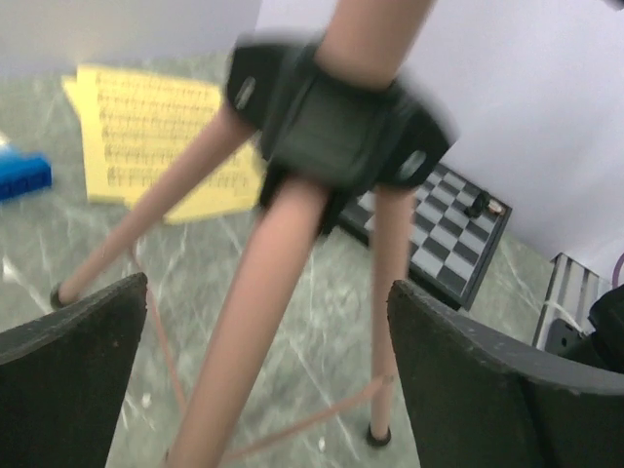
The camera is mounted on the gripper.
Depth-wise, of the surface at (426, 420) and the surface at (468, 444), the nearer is the surface at (468, 444).
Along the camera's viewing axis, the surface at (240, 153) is 57.9 cm out.
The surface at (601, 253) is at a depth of 69.1 cm.
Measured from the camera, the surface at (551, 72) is 62.6 cm away.
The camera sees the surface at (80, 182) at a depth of 43.5 cm.
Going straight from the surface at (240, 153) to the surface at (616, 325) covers 46.5 cm.
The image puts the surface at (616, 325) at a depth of 41.5 cm.
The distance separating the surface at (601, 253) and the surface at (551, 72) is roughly 29.2 cm.
